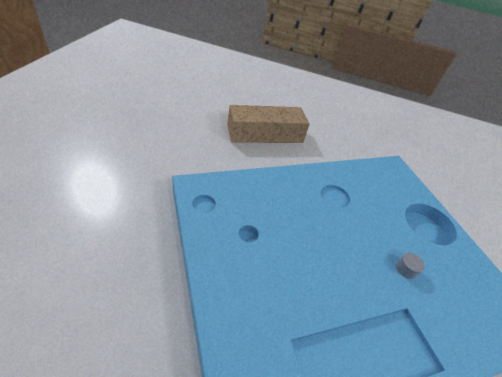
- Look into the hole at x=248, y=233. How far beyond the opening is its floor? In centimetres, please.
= 0.7
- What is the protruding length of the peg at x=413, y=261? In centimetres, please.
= 0.9
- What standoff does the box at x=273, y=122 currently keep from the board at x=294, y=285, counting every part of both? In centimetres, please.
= 4.5
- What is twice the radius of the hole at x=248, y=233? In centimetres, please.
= 1.3
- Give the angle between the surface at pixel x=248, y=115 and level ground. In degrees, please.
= 0
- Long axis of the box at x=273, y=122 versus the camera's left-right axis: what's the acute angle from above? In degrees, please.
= 10
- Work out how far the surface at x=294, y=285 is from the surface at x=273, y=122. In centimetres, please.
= 15.3
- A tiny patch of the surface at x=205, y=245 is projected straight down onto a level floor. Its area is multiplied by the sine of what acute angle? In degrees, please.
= 90
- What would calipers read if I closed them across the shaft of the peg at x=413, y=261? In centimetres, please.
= 1.4
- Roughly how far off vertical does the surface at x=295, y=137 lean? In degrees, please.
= 0
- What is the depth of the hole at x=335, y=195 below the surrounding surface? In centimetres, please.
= 0.3
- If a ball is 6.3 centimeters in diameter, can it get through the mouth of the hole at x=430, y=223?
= no
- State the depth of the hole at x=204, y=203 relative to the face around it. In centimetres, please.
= 0.4
